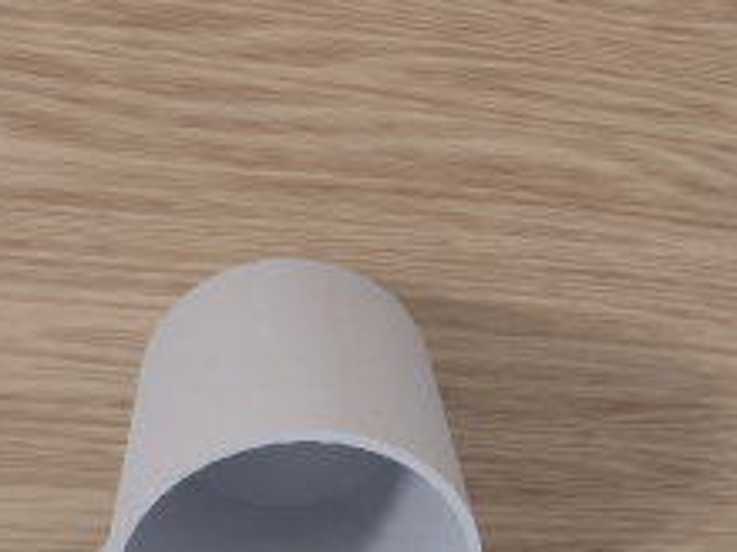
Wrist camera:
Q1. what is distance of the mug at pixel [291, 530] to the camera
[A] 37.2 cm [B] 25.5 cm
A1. [A]

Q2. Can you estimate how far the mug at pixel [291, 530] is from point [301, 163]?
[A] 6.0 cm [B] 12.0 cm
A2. [B]

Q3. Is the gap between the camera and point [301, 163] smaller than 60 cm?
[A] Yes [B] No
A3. [A]

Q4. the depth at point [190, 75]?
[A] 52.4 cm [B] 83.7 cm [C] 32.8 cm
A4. [C]

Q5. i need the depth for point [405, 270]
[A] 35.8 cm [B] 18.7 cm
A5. [A]

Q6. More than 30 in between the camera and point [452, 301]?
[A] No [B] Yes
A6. [A]

